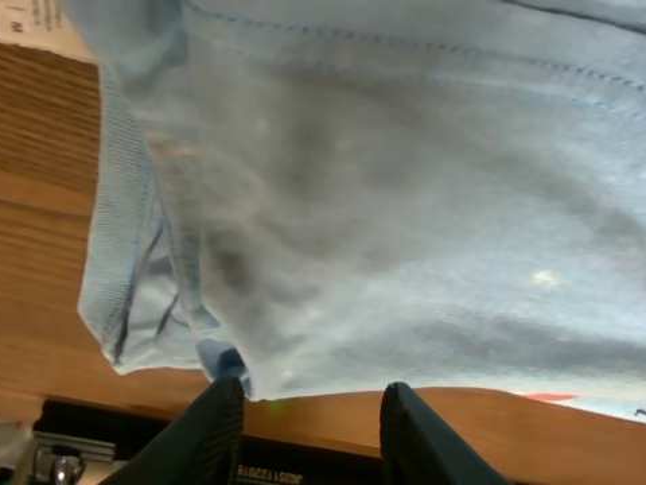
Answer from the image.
Does reaching the small white tag at pixel 27,22 mean moving the hand left or right? Answer: left
Quick check: fingertips to the small white tag at pixel 27,22, along the approach axis, how far? Answer: 41 mm
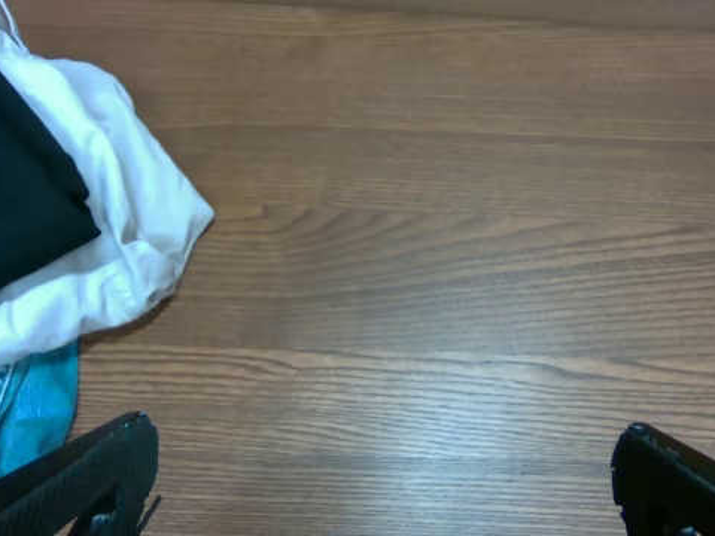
Does reaching the black garment at pixel 2,218 mean moving the hand left or right? Answer: left
Quick check: fingertips to the black garment at pixel 2,218, along the approach axis, how far? Answer: 178 mm
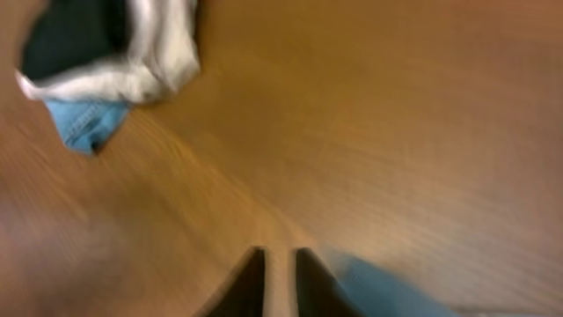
Does reaching the black garment at pixel 79,31 mean moving the hand left or right? Answer: left
Quick check: fingertips to the black garment at pixel 79,31, along the approach axis, how far? Answer: 345 mm
